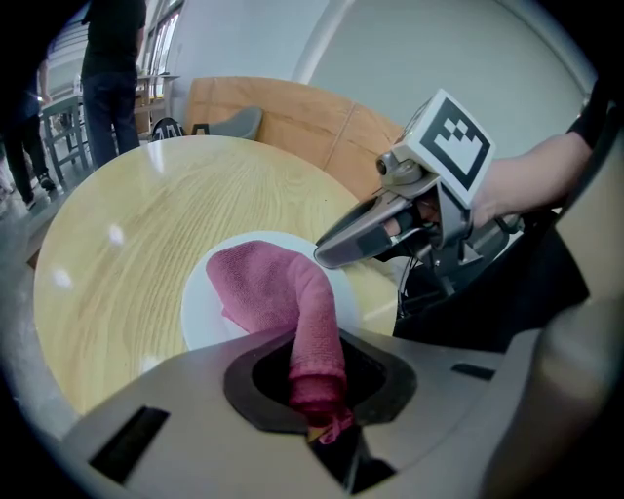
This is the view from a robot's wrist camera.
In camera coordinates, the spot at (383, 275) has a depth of 213 mm.
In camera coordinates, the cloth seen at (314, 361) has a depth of 60 mm.
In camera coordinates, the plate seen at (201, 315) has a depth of 91 mm.
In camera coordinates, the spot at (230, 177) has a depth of 217 mm.
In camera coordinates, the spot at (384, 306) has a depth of 175 mm.
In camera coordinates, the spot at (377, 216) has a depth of 120 mm.
